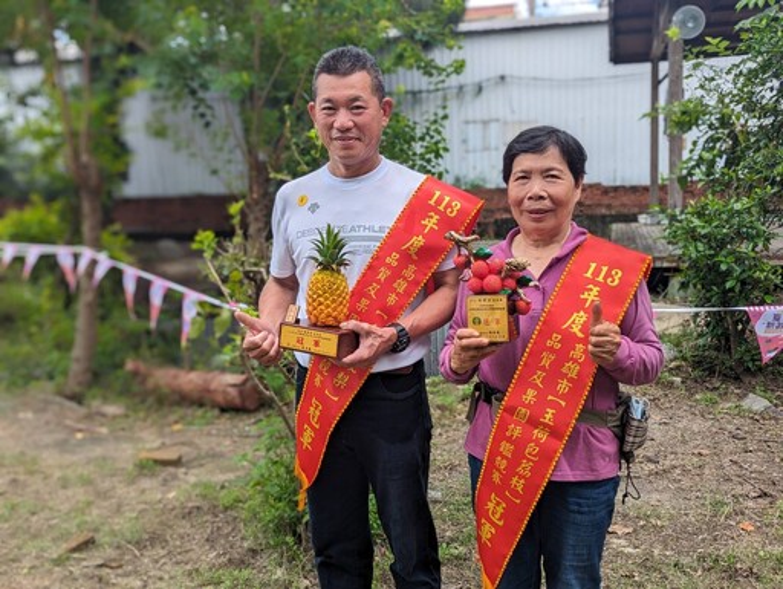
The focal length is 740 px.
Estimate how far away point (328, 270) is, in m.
2.168
